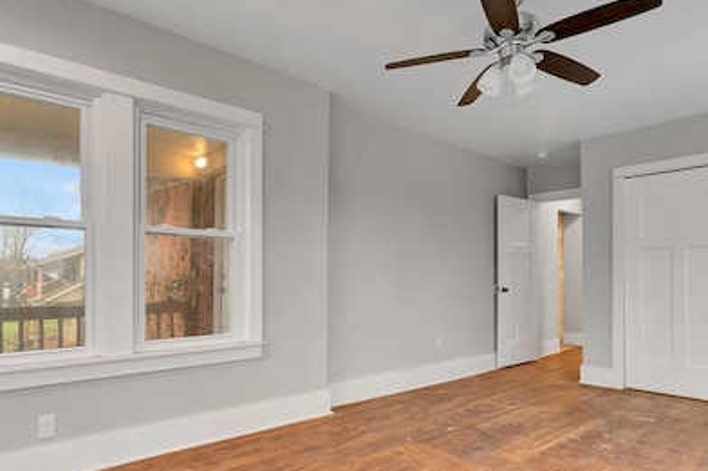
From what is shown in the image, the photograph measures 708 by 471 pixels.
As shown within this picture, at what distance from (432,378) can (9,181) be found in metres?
3.75

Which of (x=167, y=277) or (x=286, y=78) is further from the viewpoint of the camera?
(x=286, y=78)

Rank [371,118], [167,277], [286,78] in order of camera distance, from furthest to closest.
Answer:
[371,118]
[286,78]
[167,277]

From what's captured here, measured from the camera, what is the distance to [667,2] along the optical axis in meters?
2.57

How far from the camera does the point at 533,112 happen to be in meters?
4.16

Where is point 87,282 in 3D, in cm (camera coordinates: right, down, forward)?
(-151, 28, 273)

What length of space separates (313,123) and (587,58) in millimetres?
1969

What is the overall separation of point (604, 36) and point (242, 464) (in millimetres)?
3323

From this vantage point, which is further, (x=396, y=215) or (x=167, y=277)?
(x=396, y=215)

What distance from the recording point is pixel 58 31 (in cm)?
272

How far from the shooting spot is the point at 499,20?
219 centimetres

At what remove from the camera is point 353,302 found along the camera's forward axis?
4.14m

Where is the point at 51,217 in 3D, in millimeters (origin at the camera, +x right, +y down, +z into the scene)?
(-1640, -79, 2665)

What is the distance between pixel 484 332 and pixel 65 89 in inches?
176

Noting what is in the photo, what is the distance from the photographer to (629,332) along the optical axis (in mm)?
4350

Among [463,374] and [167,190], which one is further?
[463,374]

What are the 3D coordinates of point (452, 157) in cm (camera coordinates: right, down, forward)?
(109, -82, 519)

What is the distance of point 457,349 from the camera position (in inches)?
197

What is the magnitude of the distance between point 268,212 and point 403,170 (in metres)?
1.72

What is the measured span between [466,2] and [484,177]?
10.2 ft

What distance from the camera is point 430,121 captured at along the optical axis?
14.9 ft

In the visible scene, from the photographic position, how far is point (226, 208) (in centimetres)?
339

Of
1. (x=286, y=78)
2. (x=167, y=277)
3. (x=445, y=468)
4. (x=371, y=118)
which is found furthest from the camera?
(x=371, y=118)
